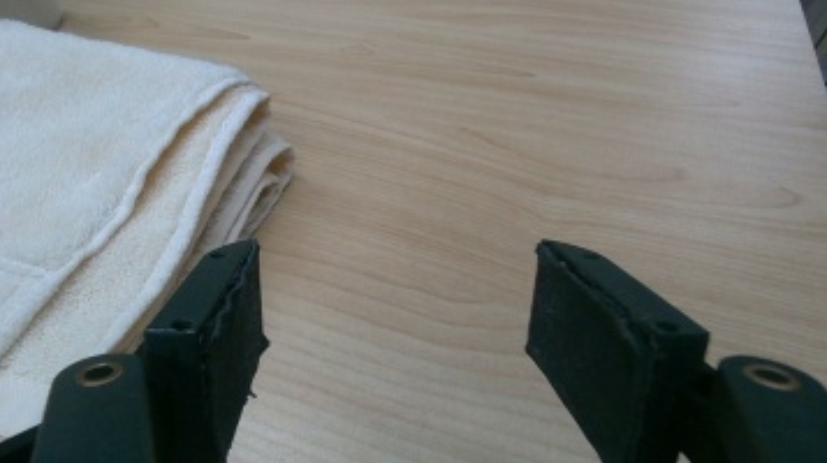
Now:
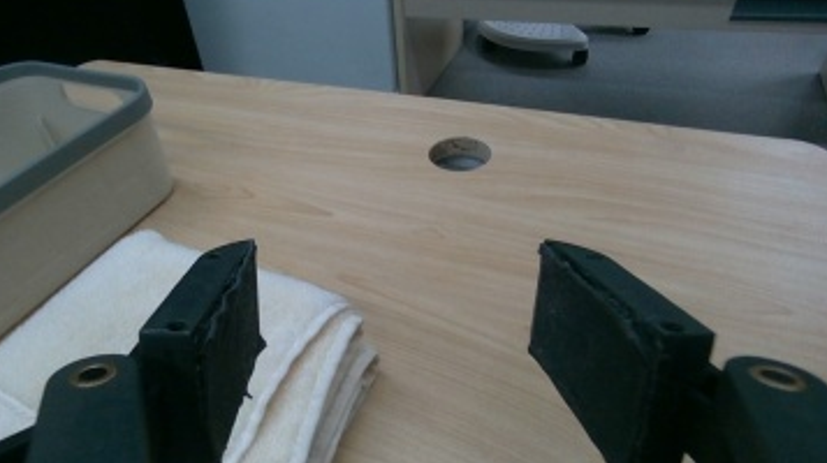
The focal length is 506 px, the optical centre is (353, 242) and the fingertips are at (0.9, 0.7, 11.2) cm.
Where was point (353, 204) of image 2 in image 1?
[273, 28]
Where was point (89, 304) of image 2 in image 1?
out of view
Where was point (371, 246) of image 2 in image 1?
[292, 64]
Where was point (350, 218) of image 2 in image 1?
[269, 40]
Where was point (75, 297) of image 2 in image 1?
out of view
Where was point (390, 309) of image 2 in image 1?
[311, 119]
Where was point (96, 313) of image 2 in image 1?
out of view
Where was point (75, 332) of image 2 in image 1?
out of view
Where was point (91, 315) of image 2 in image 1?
out of view
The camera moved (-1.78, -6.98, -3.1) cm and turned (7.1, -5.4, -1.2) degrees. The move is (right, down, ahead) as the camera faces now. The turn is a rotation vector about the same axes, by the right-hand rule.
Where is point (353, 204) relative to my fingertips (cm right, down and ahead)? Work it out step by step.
Match in image 1: (273, 28)
Lens distortion: small
With the camera's turn undone = (273, 28) rotated by (-7.1, 5.4, 1.2) degrees = (327, 99)
Shift in y = 99 - 204 = -105 px
Pixels from centre = 99 - 242 = -143 px
Depth = (focal length × move down - pixels from centre × move ahead) / shift = (506 × (-6.98) - (-143) × (-3.1)) / (-105) = (-3531.88 - 443.3) / (-105) = -3975.18 / (-105) = 37.9 cm
Right of the camera = (x - centre x) × depth / focal length = (353 - 353) × 37.9 / 506 = 0.0 cm
Down from the camera = (y - centre y) × depth / focal length = (204 - 242) × 37.9 / 506 = -2.8 cm
From the fingertips = (right, down, depth) - fingertips = (0.0, -2.8, 37.9) - (0.9, 0.7, 11.2) = (-0.9, -3.5, 26.7) cm
Between the fingers? no
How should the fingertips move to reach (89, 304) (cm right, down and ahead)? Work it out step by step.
Match in image 1: out of view, so can't triangulate
Depth by eye ≈ 24.5 cm
Right of the camera = (x - centre x) × depth / focal length = (89 - 353) × 24.5 / 506 = -12.8 cm
Down from the camera = (y - centre y) × depth / focal length = (304 - 242) × 24.5 / 506 = 3.0 cm
From the fingertips = (right, down, depth) - fingertips = (-12.8, 3.0, 24.5) - (0.9, 0.7, 11.2) = (-13.7, 2.3, 13.3) cm
Between the fingers? no
